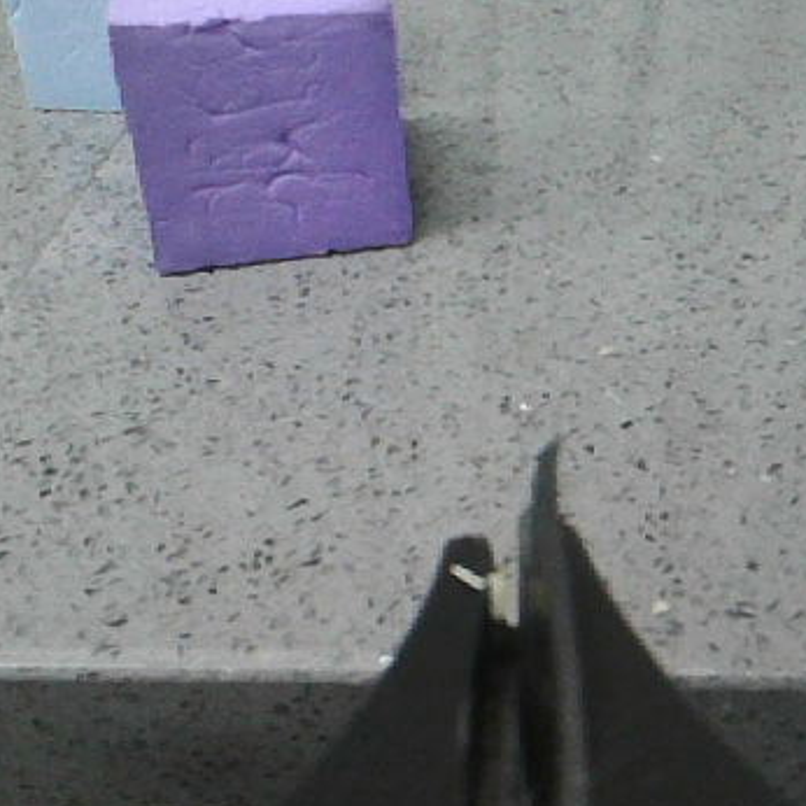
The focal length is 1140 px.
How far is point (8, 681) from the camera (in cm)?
17.5
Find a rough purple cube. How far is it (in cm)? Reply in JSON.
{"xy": [262, 96], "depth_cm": 24.5}
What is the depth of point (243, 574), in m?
0.189
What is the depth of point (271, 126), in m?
0.249
